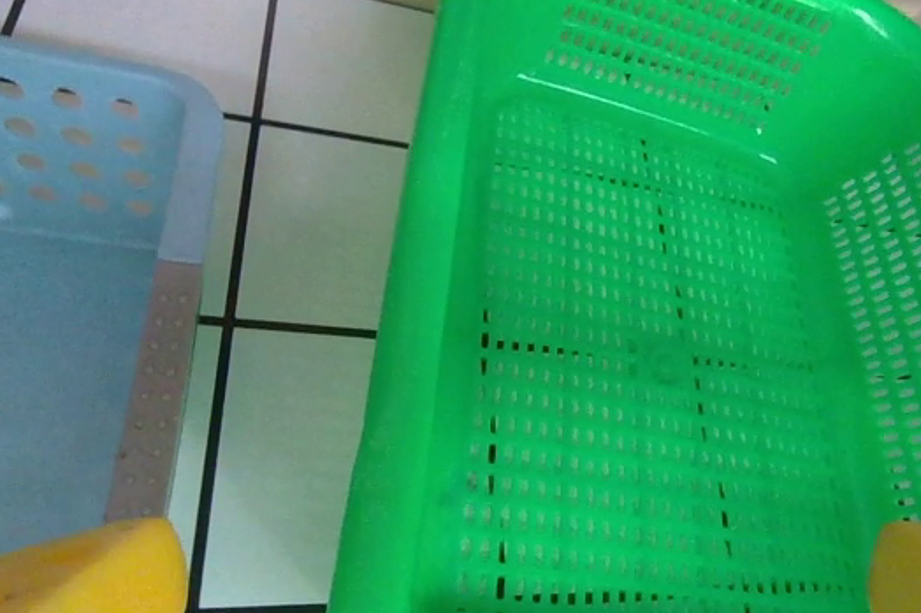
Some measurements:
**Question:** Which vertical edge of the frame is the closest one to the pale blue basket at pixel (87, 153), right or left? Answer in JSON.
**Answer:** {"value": "left"}

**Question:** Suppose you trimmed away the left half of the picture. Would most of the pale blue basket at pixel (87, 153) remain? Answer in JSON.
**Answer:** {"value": "no"}

